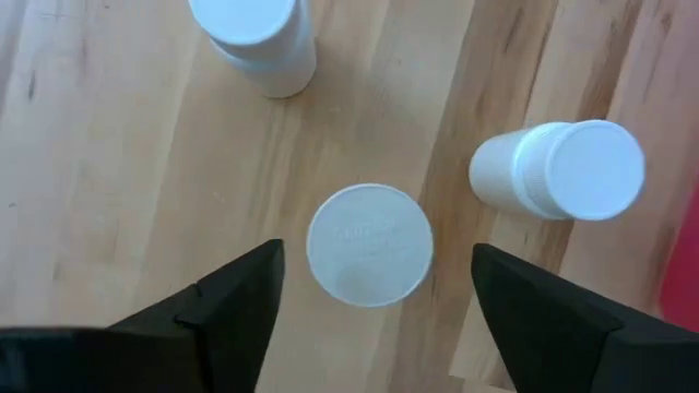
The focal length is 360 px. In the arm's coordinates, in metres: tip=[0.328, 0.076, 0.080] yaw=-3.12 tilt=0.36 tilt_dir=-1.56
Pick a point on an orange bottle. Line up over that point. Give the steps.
Orange bottle: at (369, 245)
Spot straight below the gripper: (380, 254)
Error right in the image ~ -0.004 m
Error up in the image ~ 0.003 m
Image right, in the arm's axes = (cos(yaw), sin(yaw)) = (cos(-3.12), sin(-3.12)) = (-1.000, -0.022)
Image up, in the arm's axes = (-sin(yaw), cos(yaw)) = (0.022, -1.000)
Move = error right * image right + error up * image up = -0.004 * (-1.000, -0.022) + 0.003 * (0.022, -1.000) = (0.004, -0.003) m
Goal = tip + move = (0.328, 0.076) + (0.004, -0.003) = (0.332, 0.073) m
Distance to move = sqrt(0.004**2 + (-0.003)**2) = 0.005 m
Already lined up (within 0.02 m)? 0.005 < 0.02, so yes
